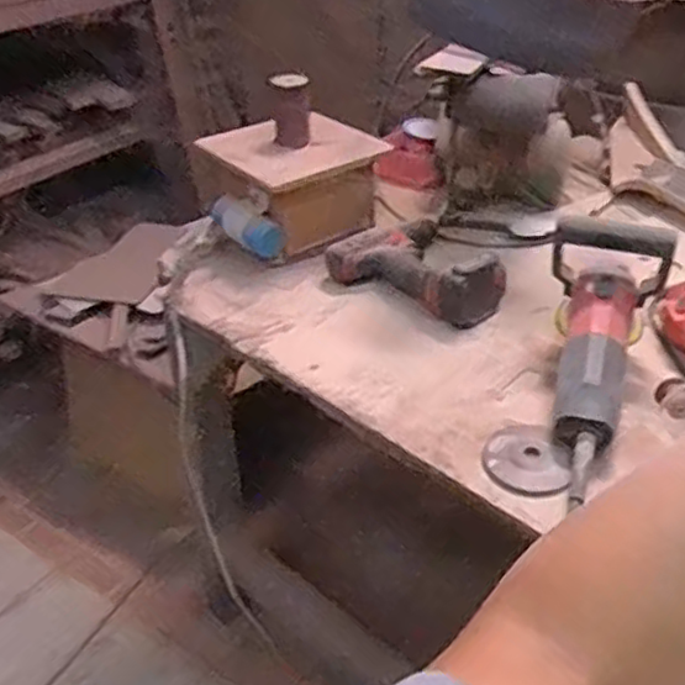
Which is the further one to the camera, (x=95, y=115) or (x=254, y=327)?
(x=95, y=115)

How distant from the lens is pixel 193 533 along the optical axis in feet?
5.225

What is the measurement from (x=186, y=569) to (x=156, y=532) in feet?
0.320

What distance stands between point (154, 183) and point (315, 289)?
1447 millimetres

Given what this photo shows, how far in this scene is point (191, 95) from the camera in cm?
206.4

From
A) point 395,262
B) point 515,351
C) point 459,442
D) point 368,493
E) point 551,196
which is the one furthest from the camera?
point 368,493

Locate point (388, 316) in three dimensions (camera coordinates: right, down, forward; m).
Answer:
(0.057, -0.034, 0.951)

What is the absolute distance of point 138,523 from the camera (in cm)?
164.1

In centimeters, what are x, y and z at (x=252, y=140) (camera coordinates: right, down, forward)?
(-11.9, -27.7, 106.5)

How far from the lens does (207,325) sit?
972 mm

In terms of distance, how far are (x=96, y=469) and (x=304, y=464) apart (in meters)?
0.466

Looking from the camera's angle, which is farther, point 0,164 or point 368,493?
point 0,164

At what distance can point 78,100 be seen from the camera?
195.7cm

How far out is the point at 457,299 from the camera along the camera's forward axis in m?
0.912

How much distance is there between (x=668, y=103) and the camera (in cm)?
122.4

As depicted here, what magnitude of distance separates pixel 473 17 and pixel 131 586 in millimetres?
1193

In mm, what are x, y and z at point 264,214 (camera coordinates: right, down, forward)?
(-99, -172, 1044)

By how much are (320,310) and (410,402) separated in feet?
0.689

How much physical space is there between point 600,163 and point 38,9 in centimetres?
122.0

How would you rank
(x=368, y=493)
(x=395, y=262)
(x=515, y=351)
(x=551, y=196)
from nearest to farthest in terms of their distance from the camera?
(x=515, y=351)
(x=395, y=262)
(x=551, y=196)
(x=368, y=493)

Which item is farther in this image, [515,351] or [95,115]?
[95,115]

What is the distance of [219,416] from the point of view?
147.6cm

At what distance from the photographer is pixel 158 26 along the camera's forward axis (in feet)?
6.212
